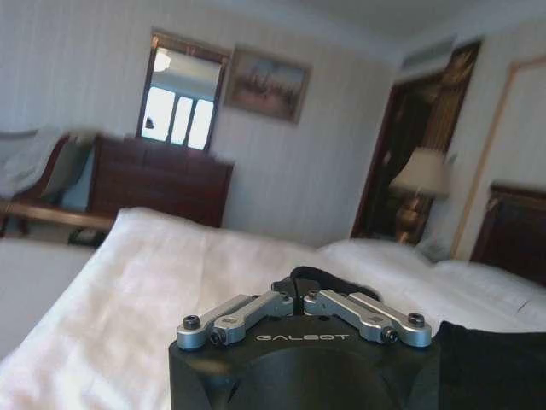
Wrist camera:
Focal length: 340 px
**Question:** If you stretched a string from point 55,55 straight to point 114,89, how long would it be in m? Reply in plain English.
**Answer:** About 0.53 metres, straight-line.

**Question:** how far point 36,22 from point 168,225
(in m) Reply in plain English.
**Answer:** ~2.69 metres

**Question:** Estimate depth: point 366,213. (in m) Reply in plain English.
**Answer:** 3.75 metres from the camera.

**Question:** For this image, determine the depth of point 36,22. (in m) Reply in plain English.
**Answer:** I'd say 2.84 metres.

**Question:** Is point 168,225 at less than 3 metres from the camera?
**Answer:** Yes.

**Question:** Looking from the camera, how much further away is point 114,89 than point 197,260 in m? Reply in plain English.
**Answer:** It's 1.98 metres farther away.

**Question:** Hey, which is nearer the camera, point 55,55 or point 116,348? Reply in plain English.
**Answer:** Point 116,348 is closer to the camera.

